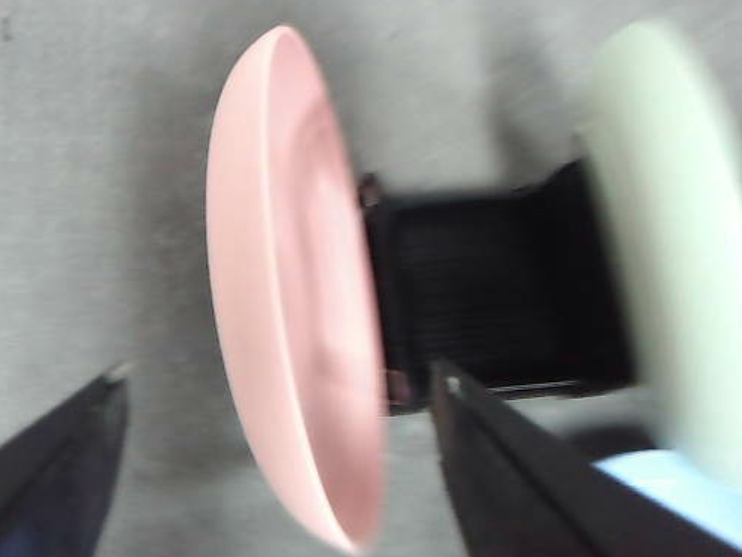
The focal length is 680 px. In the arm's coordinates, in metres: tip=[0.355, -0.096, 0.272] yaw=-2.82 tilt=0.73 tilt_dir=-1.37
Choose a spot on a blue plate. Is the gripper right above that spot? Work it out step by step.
Blue plate: pixel (689, 490)
Where the gripper would land: (258, 422)
Offset right in the image ≈ 0.232 m
Offset up in the image ≈ -0.021 m
Image right, in the arm's axes = (cos(yaw), sin(yaw)) = (cos(-2.82), sin(-2.82)) = (-0.949, -0.316)
Image up, in the arm's axes = (-sin(yaw), cos(yaw)) = (0.316, -0.949)
Move = offset right · image right + offset up · image up = 0.232 · (-0.949, -0.316) + (-0.021) · (0.316, -0.949) = (-0.227, -0.053) m
New position = tip + move = (0.355, -0.096) + (-0.227, -0.053) = (0.128, -0.149) m
Length of the move = √((-0.227)² + (-0.053)²) = 0.233 m
Lined up (within 0.02 m)? 0.233 ≥ 0.02, so no
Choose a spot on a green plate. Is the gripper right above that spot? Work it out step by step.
Green plate: pixel (674, 251)
Where the gripper would land: (258, 422)
Offset right in the image ≈ 0.127 m
Offset up in the image ≈ 0.049 m
Image right, in the arm's axes = (cos(yaw), sin(yaw)) = (cos(-2.82), sin(-2.82)) = (-0.949, -0.316)
Image up, in the arm's axes = (-sin(yaw), cos(yaw)) = (0.316, -0.949)
Move = offset right · image right + offset up · image up = 0.127 · (-0.949, -0.316) + 0.049 · (0.316, -0.949) = (-0.105, -0.087) m
New position = tip + move = (0.355, -0.096) + (-0.105, -0.087) = (0.250, -0.183) m
Length of the move = √((-0.105)² + (-0.087)²) = 0.136 m
Lined up (within 0.02 m)? 0.136 ≥ 0.02, so no
